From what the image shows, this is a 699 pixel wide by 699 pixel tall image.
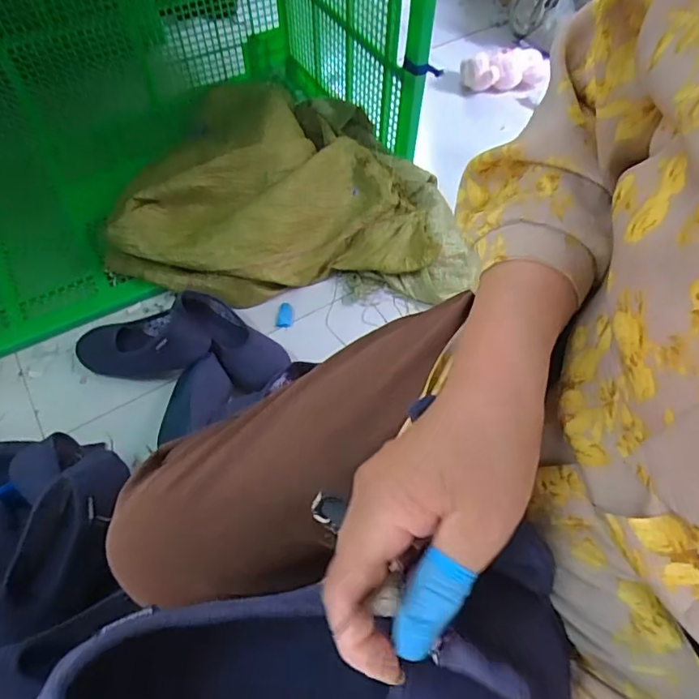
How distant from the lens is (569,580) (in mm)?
264

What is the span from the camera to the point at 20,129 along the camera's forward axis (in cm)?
113.7

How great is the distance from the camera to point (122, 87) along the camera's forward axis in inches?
46.36

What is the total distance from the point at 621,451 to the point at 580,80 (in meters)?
0.211

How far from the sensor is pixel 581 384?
259 mm

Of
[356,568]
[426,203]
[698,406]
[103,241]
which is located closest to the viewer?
[698,406]

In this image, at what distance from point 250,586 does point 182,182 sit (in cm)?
78.5

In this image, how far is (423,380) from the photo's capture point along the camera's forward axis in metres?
0.351

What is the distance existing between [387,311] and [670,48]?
0.819 m

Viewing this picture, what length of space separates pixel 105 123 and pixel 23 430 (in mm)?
706

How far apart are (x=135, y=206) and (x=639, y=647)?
3.143 ft

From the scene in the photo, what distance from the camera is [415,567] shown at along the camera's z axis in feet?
0.715

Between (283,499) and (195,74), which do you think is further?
(195,74)

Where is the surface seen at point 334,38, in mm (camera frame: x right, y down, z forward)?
(-33, -689, 1143)

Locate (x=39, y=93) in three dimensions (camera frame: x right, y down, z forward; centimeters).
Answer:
(-66.6, -55.0, 110.8)

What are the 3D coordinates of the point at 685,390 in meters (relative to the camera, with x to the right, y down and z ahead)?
(0.119, 0.015, 0.183)

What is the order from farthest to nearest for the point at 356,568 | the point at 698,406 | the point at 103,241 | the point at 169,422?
1. the point at 103,241
2. the point at 169,422
3. the point at 356,568
4. the point at 698,406

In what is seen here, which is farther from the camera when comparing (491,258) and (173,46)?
(173,46)

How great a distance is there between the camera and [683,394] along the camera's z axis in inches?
7.24

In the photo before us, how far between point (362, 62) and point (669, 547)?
1106mm

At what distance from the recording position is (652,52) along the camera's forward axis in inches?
6.94

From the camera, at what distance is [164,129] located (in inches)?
43.40

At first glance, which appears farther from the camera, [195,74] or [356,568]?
[195,74]
